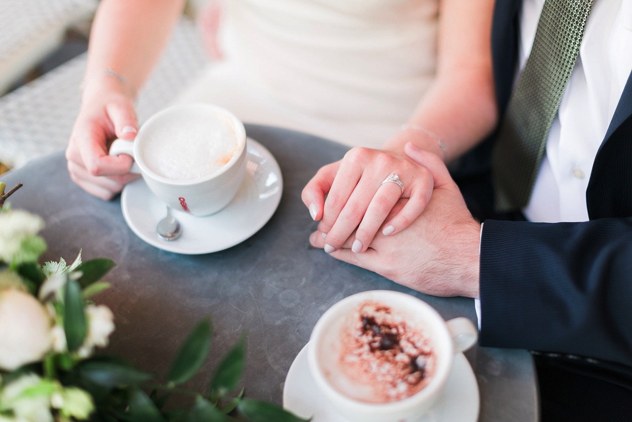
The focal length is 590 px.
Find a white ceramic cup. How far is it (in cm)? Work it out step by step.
Location: (194, 188)
Edges: (117, 139), (238, 188)
Size in pixels = √((238 − 117)² + (188 − 139)²) = 131 px
Real size ≈ 12.4 cm
Depth = focal length × real size / size in pixels = 590 × 12.4 / 131 = 55.8 cm
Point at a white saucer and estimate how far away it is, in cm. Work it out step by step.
Location: (217, 224)
Edges: (132, 230), (282, 190)
Size in pixels = √((282 − 132)² + (230 − 190)²) = 155 px
Real size ≈ 15.6 cm
Depth = focal length × real size / size in pixels = 590 × 15.6 / 155 = 59.4 cm
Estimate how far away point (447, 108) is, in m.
0.696
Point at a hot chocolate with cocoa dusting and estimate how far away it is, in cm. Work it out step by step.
Location: (383, 355)
Edges: (365, 302), (397, 400)
Size in pixels = √((397 − 365)² + (400 − 302)²) = 103 px
Real size ≈ 7.4 cm
Depth = focal length × real size / size in pixels = 590 × 7.4 / 103 = 42.4 cm
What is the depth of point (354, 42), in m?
0.798
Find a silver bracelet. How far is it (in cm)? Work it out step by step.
Location: (117, 78)
Edges: (84, 78), (137, 90)
Size in pixels = √((137 − 84)² + (90 − 78)²) = 54 px
Real size ≈ 6.5 cm
Depth = focal length × real size / size in pixels = 590 × 6.5 / 54 = 71.0 cm
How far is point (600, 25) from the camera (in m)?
0.578
